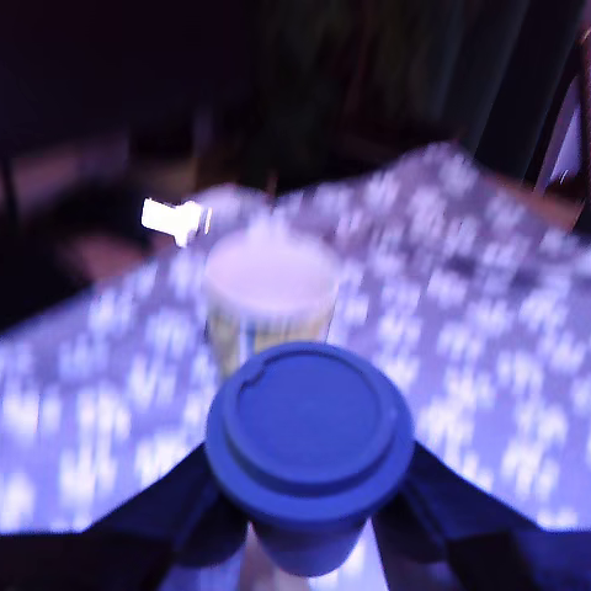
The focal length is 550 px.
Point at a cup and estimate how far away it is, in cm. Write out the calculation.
Location: (310, 427)
Edges: (221, 387), (380, 506)
Apparent size = sqrt((380 - 221)^2 + (506 - 387)^2) = 199 px
Real size: about 3.3 cm
Depth = focal length * real size / apparent size = 550 * 3.3 / 199 = 9.1 cm
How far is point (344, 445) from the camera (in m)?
0.092
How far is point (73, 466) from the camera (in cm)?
31.2
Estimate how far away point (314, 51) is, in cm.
51.9
